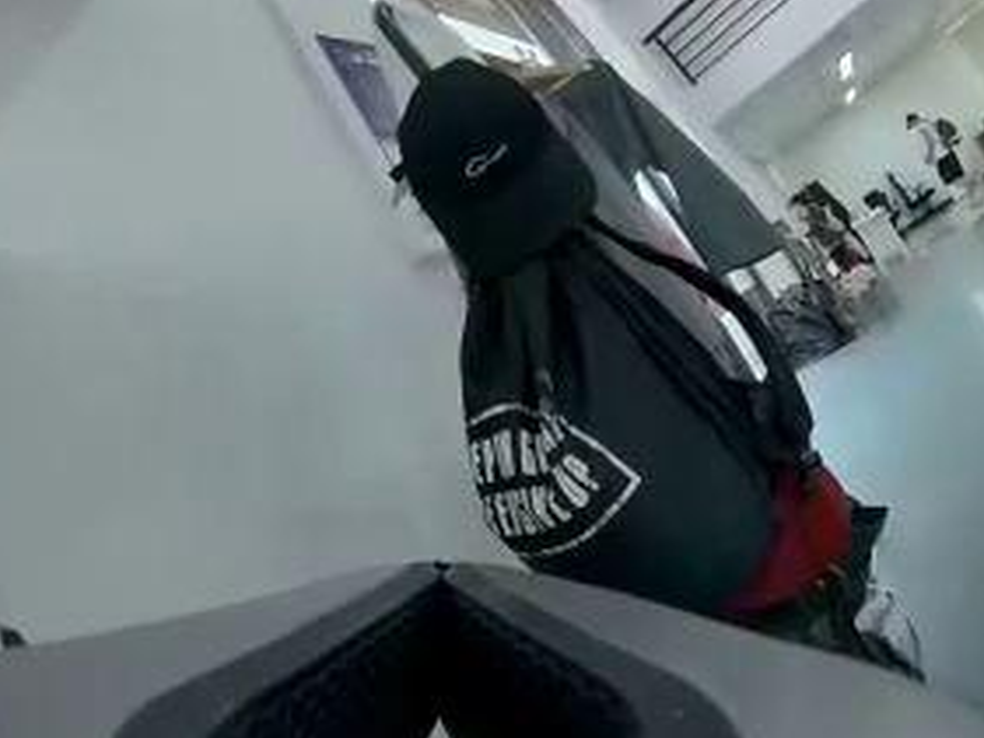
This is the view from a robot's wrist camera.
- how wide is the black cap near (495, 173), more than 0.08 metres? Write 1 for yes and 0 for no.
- 1
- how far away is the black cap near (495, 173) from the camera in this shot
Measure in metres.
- 0.526 metres
